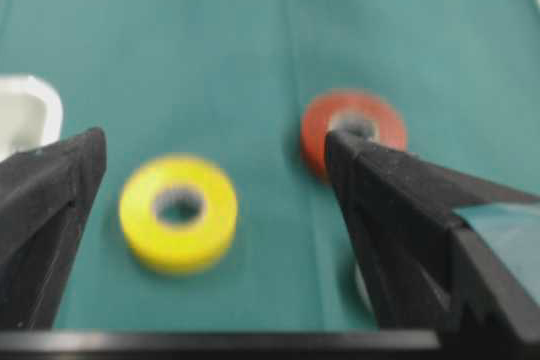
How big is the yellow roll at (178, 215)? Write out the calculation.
Actual size ≈ 8.0 cm
Opposite edges: (178, 155), (178, 273)
Size in pixels = 273 - 155 = 118 px
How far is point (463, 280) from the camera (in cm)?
9.3
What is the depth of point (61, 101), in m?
0.49
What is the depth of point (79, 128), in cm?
47.1
